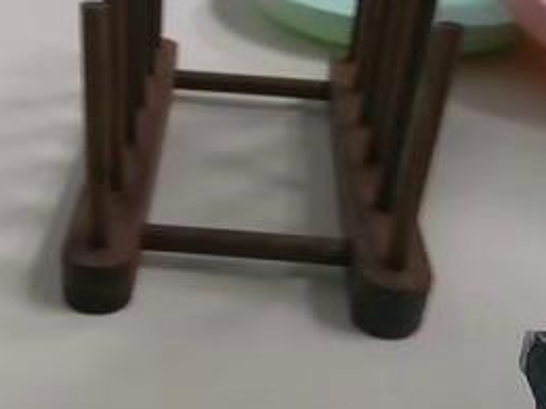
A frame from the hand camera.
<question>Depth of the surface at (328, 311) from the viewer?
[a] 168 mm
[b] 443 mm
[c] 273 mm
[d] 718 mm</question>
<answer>c</answer>
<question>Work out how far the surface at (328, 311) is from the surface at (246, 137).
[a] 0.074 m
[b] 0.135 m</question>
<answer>b</answer>
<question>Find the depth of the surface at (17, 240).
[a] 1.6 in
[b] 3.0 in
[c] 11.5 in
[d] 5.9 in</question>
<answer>c</answer>
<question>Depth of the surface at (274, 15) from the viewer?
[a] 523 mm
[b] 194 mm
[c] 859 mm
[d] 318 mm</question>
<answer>a</answer>
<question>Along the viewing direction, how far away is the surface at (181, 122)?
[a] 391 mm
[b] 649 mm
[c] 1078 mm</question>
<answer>a</answer>
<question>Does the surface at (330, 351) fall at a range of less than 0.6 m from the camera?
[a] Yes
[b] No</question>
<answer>a</answer>
